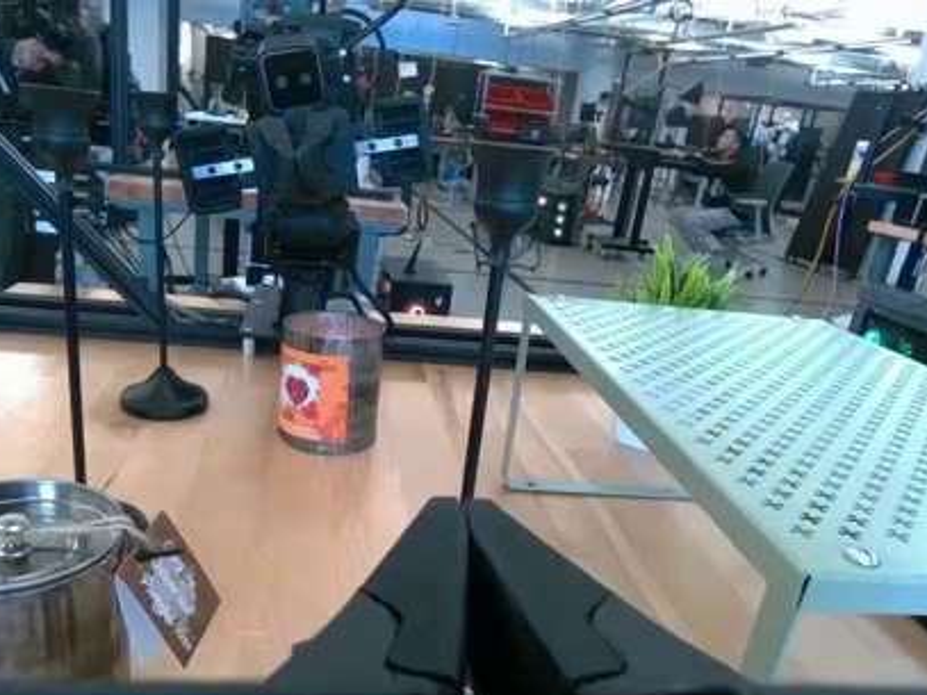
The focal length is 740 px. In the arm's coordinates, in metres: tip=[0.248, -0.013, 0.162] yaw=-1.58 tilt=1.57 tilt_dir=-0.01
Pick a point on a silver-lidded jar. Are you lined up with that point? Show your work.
Silver-lidded jar: at (3, 559)
Where the gripper would land if lowered vertically: below the image
Offset right in the image: about -0.136 m
Offset up in the image: about 0.122 m
Image right, in the arm's axes = (cos(yaw), sin(yaw)) = (cos(-1.58), sin(-1.58)) = (-0.009, -1.000)
Image up, in the arm's axes = (-sin(yaw), cos(yaw)) = (1.000, -0.009)
Move = offset right * image right + offset up * image up = -0.136 * (-0.009, -1.000) + 0.122 * (1.000, -0.009) = (0.123, 0.135) m
New position = tip + move = (0.248, -0.013) + (0.123, 0.135) = (0.371, 0.122) m
Length of the move = sqrt(0.123^2 + 0.135^2) = 0.183 m
Lined up (within 0.02 m)? 0.183 >= 0.02, so no
